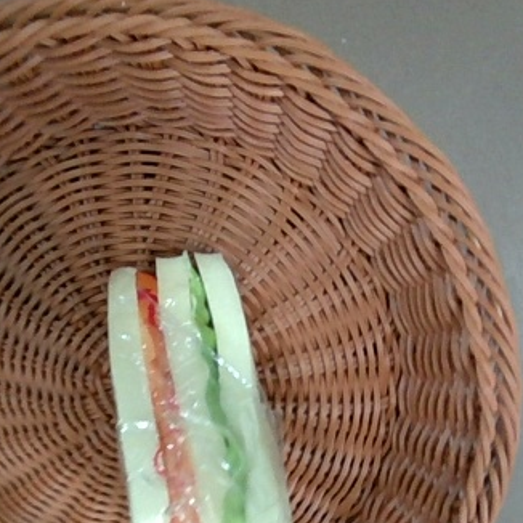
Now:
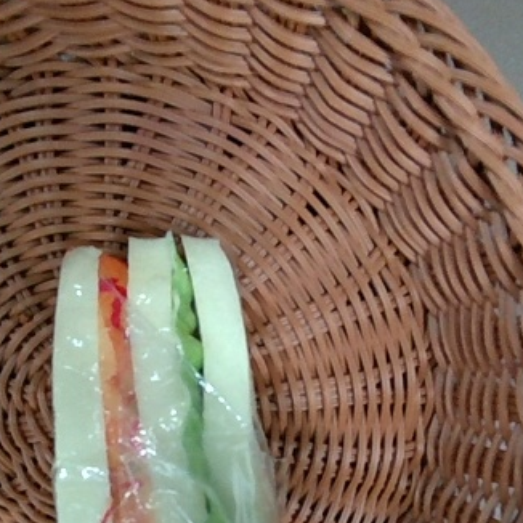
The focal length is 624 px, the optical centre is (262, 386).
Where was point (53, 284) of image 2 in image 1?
[102, 297]
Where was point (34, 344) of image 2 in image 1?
[90, 343]
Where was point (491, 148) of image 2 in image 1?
[409, 175]
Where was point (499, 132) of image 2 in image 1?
[416, 162]
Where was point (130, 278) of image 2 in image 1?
[159, 287]
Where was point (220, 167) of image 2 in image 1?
[219, 198]
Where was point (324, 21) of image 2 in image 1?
[283, 93]
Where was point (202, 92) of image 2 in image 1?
[201, 143]
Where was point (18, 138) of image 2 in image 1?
[67, 190]
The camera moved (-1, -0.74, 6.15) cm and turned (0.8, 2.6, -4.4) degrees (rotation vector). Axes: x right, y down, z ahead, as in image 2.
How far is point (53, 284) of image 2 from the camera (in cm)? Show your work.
In image 1: (102, 297)
Lens distortion: small
Corrected for the turn = (102, 297) rotated by (-0.8, -2.6, 4.4) degrees = (79, 292)
Parallax in x = 79 - 53 = 26 px
Pixels from centre = 79 - 262 = -183 px
Depth = (focal length * move right - pixels from centre * move ahead) / parallax = (624 * (-1) - (-183) * 6.15) / 26 = (-624 - (-1125.45)) / 26 = 501.45 / 26 = 19.3 cm
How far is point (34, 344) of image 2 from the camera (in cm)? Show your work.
In image 1: (90, 343)
Lens distortion: small
Corrected for the turn = (90, 343) rotated by (-0.8, -2.6, 4.4) degrees = (63, 337)
Parallax in x = 63 - 34 = 29 px
Pixels from centre = 63 - 262 = -199 px
Depth = (focal length * move right - pixels from centre * move ahead) / parallax = (624 * (-1) - (-199) * 6.15) / 29 = (-624 - (-1223.85)) / 29 = 599.85 / 29 = 20.7 cm
